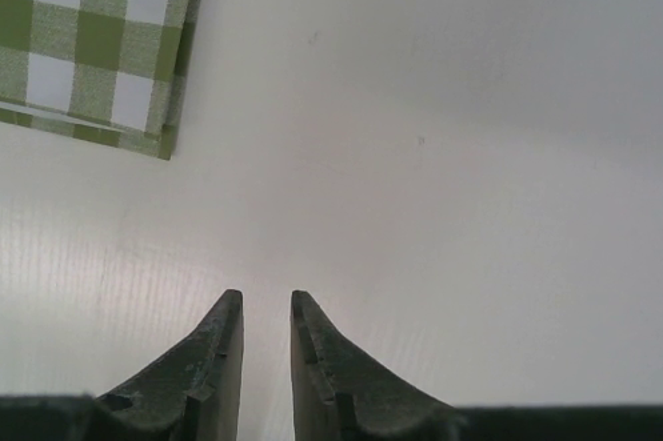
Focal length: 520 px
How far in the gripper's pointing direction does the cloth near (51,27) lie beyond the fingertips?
~16.5 cm
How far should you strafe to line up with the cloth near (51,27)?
left 10.7 cm
